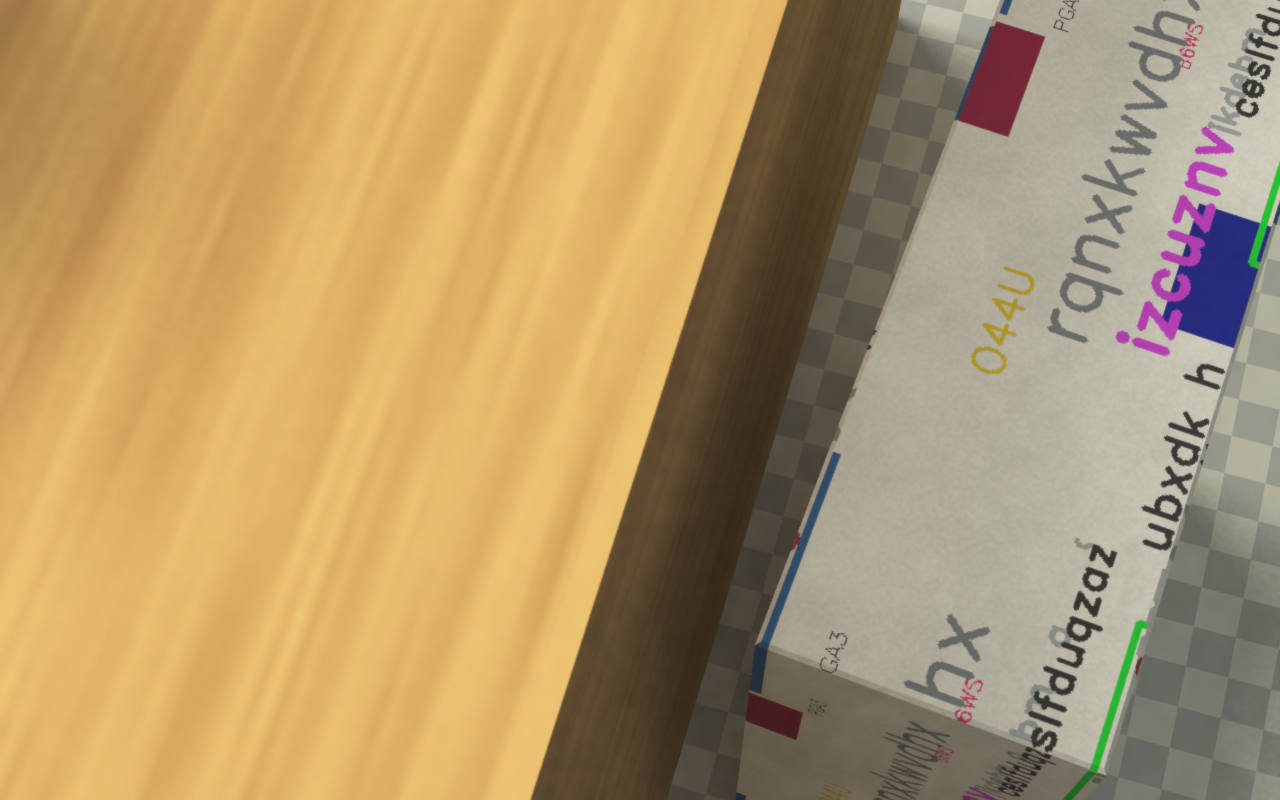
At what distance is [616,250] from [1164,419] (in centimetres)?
11.1

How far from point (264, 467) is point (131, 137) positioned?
2.26 inches

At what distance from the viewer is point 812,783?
42.0 cm

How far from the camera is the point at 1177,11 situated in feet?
1.26

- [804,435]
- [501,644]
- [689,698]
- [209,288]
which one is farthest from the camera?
[804,435]

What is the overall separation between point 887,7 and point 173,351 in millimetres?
316

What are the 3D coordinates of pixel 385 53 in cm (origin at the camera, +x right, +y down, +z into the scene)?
(-3.9, -5.2, 31.3)

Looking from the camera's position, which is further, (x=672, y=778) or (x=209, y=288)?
(x=672, y=778)

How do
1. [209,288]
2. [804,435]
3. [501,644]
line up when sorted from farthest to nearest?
[804,435], [209,288], [501,644]

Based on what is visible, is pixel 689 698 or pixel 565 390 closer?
pixel 565 390

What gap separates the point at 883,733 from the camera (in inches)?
14.26

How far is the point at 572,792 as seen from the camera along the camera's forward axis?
1.042ft

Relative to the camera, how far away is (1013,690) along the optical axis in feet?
1.11

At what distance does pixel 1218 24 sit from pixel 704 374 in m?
0.12

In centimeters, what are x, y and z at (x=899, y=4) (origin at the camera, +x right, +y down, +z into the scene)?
(7.7, -11.8, 61.6)

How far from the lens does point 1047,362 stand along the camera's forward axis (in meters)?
0.36

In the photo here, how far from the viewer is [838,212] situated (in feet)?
1.96

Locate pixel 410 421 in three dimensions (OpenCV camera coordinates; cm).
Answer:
(-3.2, 0.3, 29.0)

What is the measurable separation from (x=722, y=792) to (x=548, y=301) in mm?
281

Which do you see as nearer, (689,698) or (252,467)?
(252,467)

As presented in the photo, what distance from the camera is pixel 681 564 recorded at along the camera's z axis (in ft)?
1.31

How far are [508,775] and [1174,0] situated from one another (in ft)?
0.67

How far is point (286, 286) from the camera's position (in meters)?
0.30
